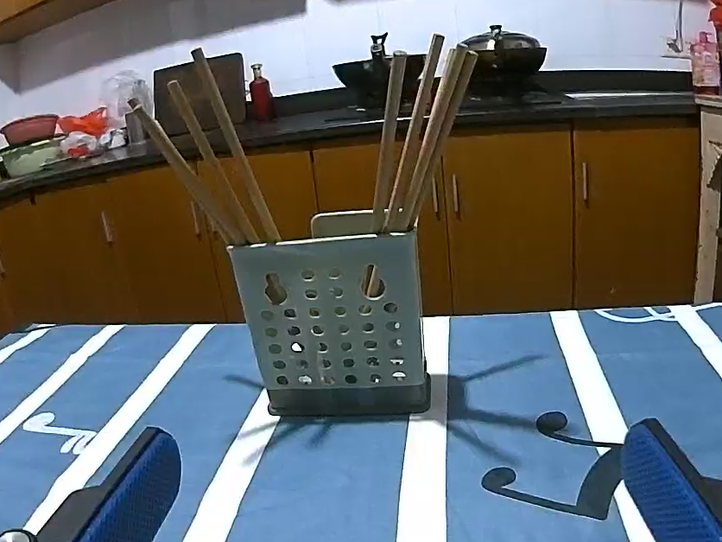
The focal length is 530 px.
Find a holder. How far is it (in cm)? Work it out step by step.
Position in the image: (333, 347)
Endpoints: (319, 215), (337, 415)
Apparent size = sqrt((337 - 319)^2 + (415 - 215)^2) = 201 px
Physical size ≈ 15.7 cm
Depth = focal length * physical size / apparent size = 530 * 15.7 / 201 = 41.4 cm
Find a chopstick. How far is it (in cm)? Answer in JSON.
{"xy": [271, 231], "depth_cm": 36.3}
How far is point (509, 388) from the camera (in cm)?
41.6
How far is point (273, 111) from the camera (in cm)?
201.4
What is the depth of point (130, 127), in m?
2.009
